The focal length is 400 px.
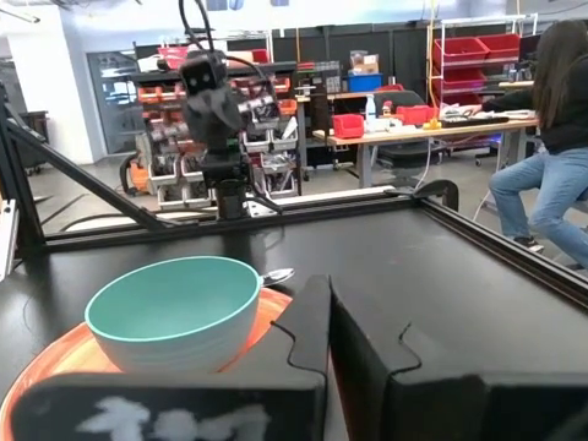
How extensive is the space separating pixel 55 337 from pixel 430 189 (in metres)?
0.638

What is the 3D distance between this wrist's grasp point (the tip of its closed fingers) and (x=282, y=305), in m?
0.308

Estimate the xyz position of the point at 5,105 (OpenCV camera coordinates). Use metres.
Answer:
(-0.459, -0.182, 0.625)

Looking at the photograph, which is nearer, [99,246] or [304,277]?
[304,277]

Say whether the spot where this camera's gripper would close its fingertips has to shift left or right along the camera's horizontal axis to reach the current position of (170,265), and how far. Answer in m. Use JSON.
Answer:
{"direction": "left", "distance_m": 0.134}

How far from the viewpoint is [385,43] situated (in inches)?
153.81

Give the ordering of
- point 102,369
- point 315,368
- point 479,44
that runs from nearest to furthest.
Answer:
1. point 315,368
2. point 102,369
3. point 479,44

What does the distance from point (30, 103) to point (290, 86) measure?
158.19 inches

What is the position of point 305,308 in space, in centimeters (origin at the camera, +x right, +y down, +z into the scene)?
(0.2, 1.8, 8.3)

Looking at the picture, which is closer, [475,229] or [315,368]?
[315,368]

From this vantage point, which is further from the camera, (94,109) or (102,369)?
(94,109)

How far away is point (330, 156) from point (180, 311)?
345.3cm

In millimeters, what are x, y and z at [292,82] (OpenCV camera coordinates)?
(-11, -747, 2171)

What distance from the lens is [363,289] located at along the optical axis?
479mm

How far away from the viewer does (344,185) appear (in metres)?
3.341

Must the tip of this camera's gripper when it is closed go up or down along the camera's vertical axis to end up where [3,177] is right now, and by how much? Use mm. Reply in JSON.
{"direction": "up", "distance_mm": 91}

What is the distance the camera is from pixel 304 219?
0.725 meters

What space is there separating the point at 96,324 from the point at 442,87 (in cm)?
372.0

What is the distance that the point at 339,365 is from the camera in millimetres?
89

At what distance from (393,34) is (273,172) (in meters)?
2.562

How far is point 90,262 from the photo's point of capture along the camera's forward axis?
628 mm

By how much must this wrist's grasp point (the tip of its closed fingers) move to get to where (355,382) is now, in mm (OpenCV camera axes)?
(3, 12, -32)

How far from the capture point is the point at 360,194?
0.792 m

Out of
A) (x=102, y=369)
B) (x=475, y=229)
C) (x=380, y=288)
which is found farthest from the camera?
(x=475, y=229)

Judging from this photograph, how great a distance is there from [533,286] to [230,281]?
1.112 feet

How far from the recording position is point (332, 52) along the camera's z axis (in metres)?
3.857

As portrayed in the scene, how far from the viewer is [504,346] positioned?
0.363 m
